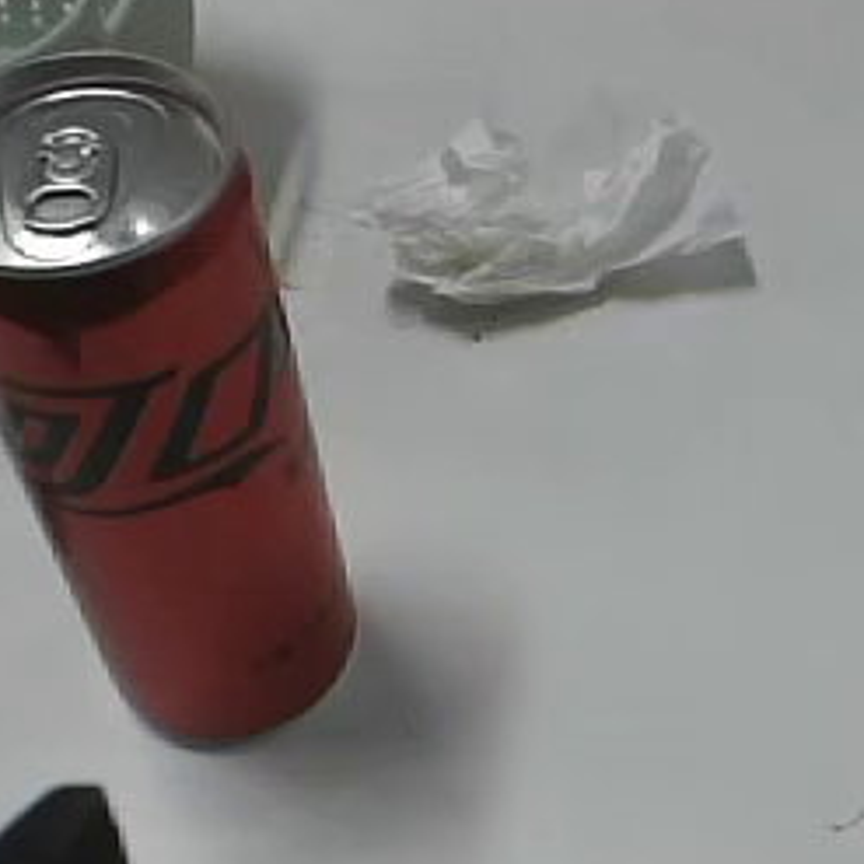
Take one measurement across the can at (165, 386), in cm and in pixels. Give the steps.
True size ~ 5.4 cm
Edges: (9, 449), (288, 337)
Size in the image = sqrt((288 - 9)**2 + (449 - 337)**2) = 301 px
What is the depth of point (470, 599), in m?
0.41
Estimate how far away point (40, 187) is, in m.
0.28
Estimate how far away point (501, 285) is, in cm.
45.3
